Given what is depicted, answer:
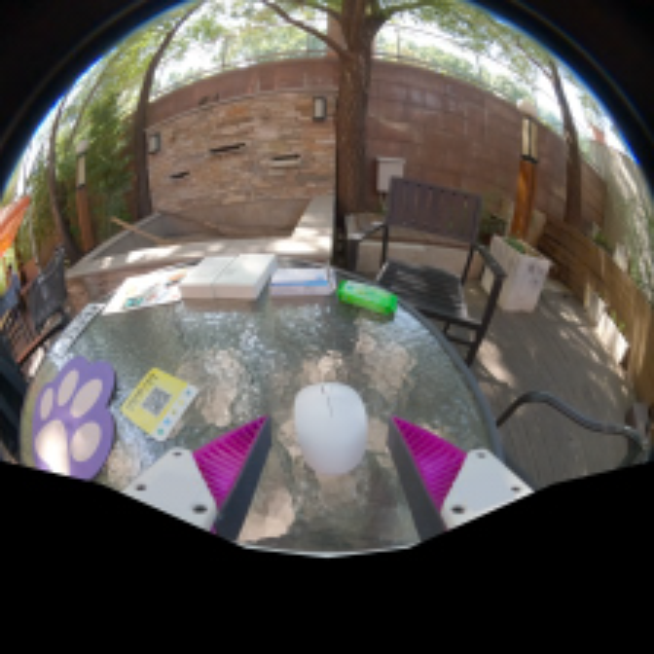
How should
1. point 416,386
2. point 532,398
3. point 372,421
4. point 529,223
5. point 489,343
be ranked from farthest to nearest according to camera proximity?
point 529,223 → point 489,343 → point 532,398 → point 416,386 → point 372,421

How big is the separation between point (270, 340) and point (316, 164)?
9.403 ft

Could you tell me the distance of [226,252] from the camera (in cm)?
127.1

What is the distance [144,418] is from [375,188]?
10.771 ft

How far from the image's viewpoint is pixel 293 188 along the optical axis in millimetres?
2678

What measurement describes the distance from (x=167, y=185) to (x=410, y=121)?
326.8cm

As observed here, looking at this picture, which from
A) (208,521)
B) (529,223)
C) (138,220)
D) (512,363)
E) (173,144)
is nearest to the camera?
(208,521)

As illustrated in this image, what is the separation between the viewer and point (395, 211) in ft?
3.780

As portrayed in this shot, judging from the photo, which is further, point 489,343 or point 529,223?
point 529,223

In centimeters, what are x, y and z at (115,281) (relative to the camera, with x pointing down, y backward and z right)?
(-33.1, -137.4, -158.2)

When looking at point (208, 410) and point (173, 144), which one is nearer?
point (208, 410)

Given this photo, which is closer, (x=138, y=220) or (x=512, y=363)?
(x=512, y=363)

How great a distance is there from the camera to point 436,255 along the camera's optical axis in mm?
2027

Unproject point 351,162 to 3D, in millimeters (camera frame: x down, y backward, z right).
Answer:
(-1803, -2381, 269)

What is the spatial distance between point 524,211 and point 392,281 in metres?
1.862

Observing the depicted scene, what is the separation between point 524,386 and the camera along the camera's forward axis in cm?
112.9

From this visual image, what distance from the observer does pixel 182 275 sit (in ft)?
1.558

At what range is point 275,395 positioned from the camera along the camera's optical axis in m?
0.260

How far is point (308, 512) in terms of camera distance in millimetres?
165

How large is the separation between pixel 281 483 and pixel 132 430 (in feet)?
0.587

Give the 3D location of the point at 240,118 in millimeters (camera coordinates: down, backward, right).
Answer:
(-2439, -2083, -1014)

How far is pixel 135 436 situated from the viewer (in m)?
0.197

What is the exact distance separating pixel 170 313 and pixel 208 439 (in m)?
0.254
